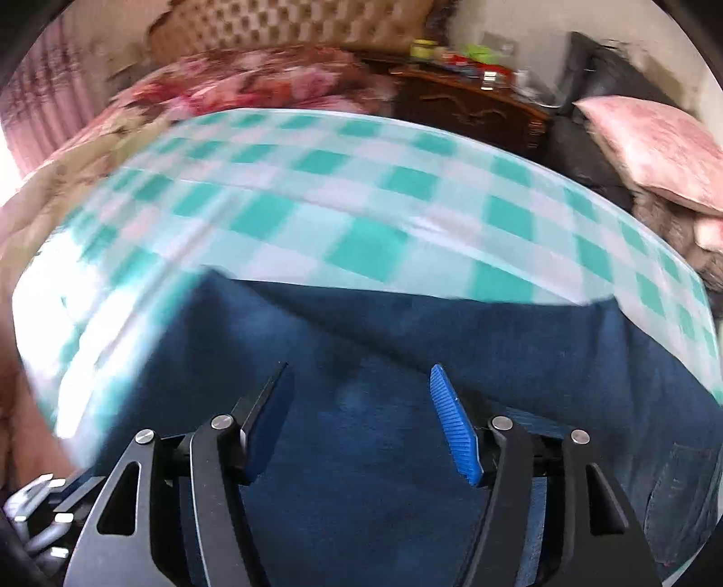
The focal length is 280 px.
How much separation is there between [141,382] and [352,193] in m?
0.26

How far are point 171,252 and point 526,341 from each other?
0.32 metres

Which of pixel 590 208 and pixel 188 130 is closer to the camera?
pixel 590 208

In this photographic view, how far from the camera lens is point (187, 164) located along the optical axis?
0.33 m

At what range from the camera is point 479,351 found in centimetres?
16.6

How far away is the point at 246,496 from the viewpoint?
122 millimetres

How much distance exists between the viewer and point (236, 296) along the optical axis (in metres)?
0.19

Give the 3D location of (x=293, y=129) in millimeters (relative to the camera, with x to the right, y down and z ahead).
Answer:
(-112, -270, 375)

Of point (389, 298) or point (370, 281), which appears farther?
point (370, 281)

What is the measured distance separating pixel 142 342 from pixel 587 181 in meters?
0.79

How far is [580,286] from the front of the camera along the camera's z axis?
216 mm

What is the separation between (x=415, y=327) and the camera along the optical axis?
0.17 metres

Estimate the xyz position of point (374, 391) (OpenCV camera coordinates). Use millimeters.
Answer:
(6, 53, 156)

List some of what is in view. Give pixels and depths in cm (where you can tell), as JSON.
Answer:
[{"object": "pants", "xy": [361, 451], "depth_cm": 13.8}, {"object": "back pocket", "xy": [678, 496]}]

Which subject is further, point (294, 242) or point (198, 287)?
point (294, 242)

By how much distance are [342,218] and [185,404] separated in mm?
202

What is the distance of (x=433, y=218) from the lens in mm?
253

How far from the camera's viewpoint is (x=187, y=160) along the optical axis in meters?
0.34
